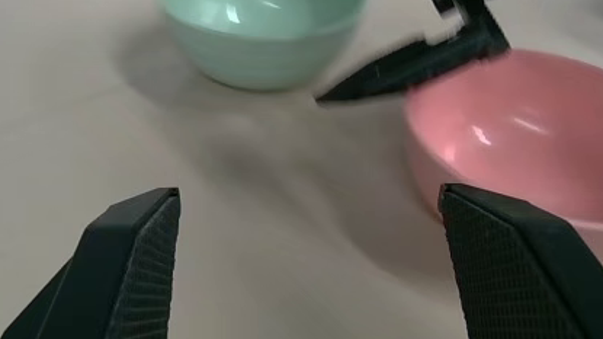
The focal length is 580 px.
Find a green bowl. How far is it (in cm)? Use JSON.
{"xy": [262, 16], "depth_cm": 40.0}
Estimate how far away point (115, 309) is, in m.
0.07
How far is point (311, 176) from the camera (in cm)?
30.9
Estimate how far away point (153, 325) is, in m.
0.08
